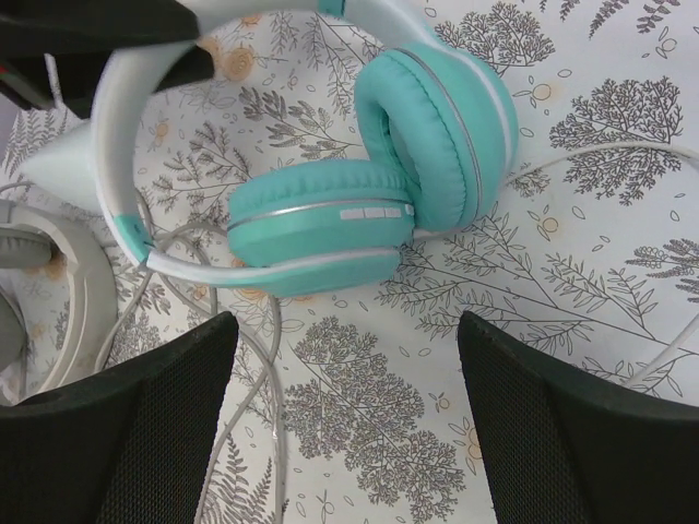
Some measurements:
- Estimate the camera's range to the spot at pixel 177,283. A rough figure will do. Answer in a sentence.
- I'd estimate 33 cm.
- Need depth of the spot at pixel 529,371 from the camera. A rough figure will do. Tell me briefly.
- Estimated at 9 cm.
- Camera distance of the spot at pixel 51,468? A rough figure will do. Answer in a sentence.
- It's 6 cm away.
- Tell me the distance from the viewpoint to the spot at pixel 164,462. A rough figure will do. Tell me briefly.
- Depth: 9 cm.
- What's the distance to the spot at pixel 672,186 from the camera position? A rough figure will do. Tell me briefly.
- 20 cm or so.
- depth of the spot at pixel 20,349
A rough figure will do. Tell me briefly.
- Around 41 cm.
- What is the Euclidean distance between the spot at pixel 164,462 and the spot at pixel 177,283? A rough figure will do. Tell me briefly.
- Around 26 cm.
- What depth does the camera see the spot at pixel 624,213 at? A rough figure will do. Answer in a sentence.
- It's 21 cm away.
